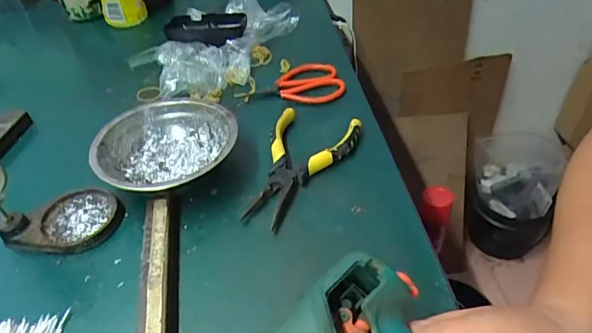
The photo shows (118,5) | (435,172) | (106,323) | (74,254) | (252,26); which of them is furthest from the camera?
(435,172)

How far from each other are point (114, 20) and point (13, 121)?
24.3cm

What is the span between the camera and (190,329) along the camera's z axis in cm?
29.5

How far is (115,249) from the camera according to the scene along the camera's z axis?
345mm

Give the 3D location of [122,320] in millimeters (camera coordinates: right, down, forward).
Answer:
(-122, 109, 302)

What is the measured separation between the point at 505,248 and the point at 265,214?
3.139 feet

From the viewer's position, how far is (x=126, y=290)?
0.32 m

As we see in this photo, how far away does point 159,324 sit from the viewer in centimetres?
28.1

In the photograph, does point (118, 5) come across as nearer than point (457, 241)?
Yes

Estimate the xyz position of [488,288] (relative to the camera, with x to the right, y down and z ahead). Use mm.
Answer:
(498, 316, 1108)

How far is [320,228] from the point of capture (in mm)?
349

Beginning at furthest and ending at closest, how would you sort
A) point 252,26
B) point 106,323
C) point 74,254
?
point 252,26 → point 74,254 → point 106,323

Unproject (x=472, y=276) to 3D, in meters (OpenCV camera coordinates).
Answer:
(0.451, 0.282, 1.096)

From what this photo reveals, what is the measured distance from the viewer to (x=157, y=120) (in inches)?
16.85

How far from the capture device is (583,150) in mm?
319

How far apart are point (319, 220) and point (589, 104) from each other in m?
0.88

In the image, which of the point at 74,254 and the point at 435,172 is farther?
the point at 435,172

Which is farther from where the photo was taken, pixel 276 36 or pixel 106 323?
pixel 276 36

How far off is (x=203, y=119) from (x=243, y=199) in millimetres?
101

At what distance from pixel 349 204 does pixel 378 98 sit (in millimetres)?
539

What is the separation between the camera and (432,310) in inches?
11.23

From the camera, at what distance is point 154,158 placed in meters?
0.39

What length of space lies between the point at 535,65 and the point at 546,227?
1.395 ft
